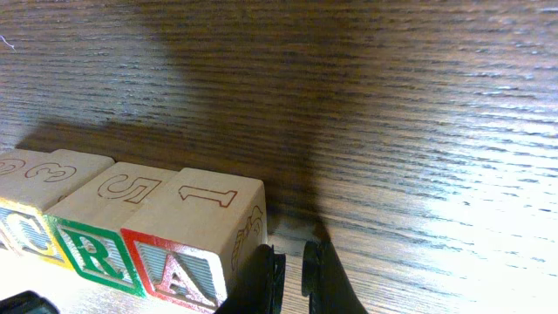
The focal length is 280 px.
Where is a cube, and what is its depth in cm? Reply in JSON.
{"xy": [194, 232], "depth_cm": 7.2}
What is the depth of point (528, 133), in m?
0.060
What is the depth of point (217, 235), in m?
0.072
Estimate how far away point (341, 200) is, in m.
0.084
